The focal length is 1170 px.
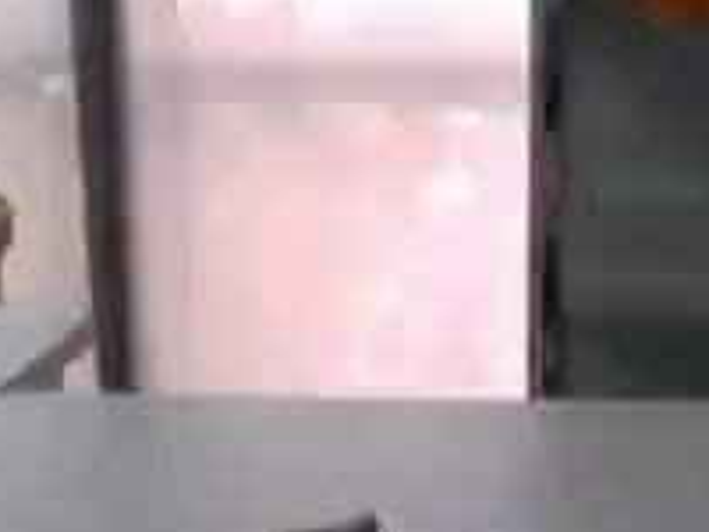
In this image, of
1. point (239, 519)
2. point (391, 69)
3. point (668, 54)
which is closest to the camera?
point (239, 519)

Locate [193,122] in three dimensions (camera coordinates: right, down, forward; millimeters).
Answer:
(-245, -225, 1869)

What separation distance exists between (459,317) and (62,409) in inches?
46.00

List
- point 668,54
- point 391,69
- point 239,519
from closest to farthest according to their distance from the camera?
point 239,519
point 668,54
point 391,69

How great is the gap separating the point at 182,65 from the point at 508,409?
1275 millimetres

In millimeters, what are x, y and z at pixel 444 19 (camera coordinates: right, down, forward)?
(139, -368, 1745)

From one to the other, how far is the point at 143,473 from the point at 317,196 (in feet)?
4.079

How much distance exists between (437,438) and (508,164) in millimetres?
1154

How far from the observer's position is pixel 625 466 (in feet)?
1.985

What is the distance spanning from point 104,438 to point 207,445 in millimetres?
62

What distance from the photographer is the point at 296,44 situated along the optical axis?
5.922 feet

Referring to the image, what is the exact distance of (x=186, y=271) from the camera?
1924mm

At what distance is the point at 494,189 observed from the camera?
1781mm

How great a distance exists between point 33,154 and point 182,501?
1.448m

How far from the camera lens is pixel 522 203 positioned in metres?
1.773

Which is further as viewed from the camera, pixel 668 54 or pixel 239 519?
pixel 668 54

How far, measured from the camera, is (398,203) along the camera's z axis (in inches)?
71.76

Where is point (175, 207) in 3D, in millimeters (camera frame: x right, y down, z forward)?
(-277, -93, 1904)

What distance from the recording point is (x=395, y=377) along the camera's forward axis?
1883 millimetres

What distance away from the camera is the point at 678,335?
1562 mm

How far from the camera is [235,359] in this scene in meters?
1.942
